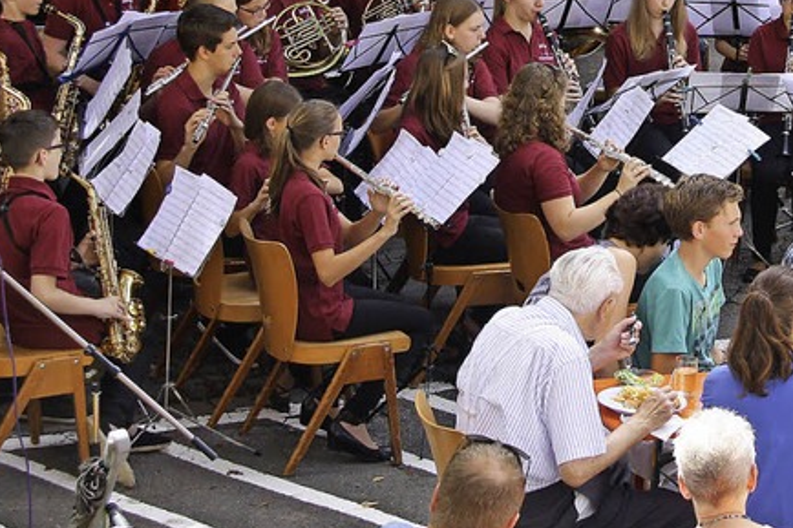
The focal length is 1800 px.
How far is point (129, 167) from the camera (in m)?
7.637
